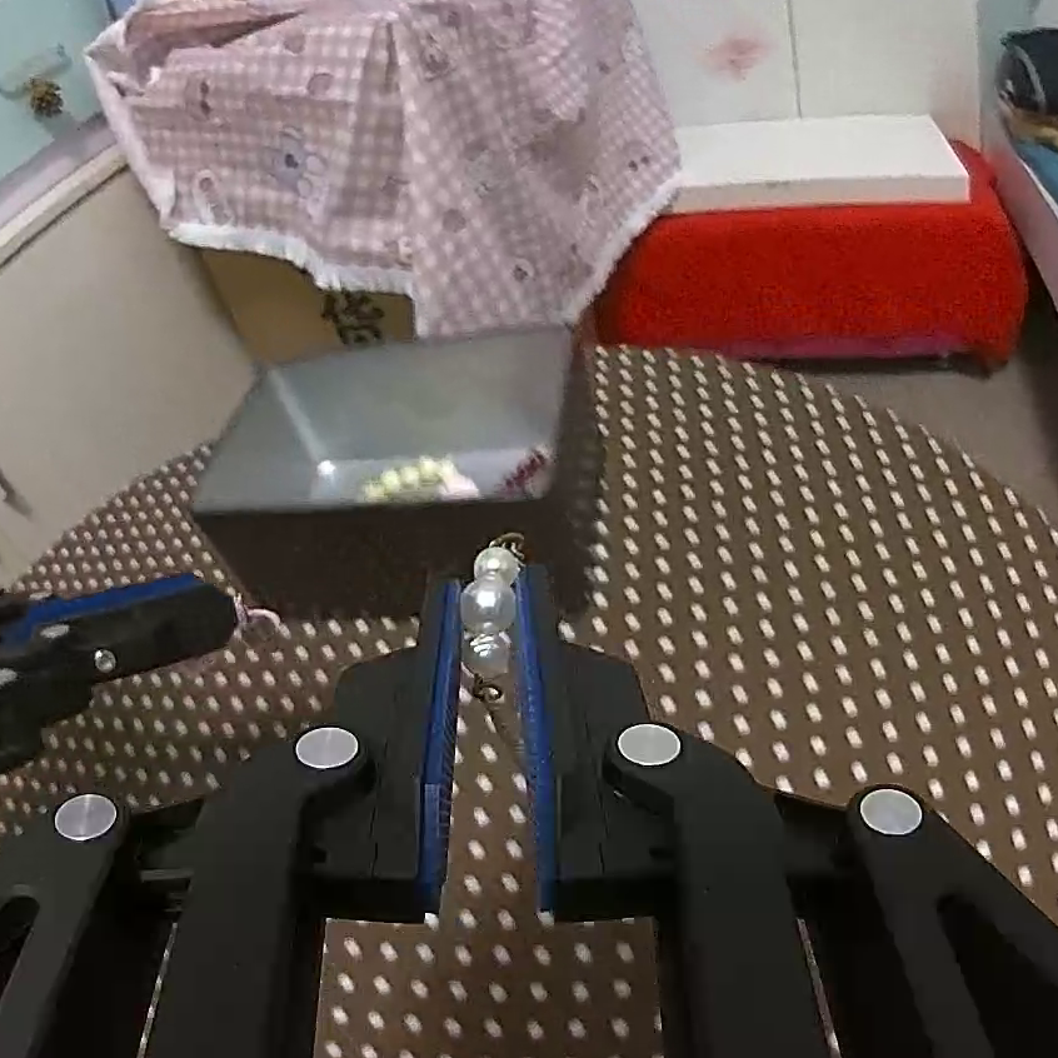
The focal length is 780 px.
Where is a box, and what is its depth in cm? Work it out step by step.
Position in the image: (504, 403)
Edge pixels: (392, 344), (398, 614)
Span in the image = sqrt((398 - 392)^2 + (614 - 344)^2) = 270 px
True span ≈ 11.4 cm
Depth = focal length * true span / span in the image = 780 * 11.4 / 270 = 32.9 cm
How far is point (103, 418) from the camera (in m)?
0.932
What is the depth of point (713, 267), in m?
1.241
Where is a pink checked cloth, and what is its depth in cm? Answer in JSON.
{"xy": [448, 126], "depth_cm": 81.1}
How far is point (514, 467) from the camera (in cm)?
34.6
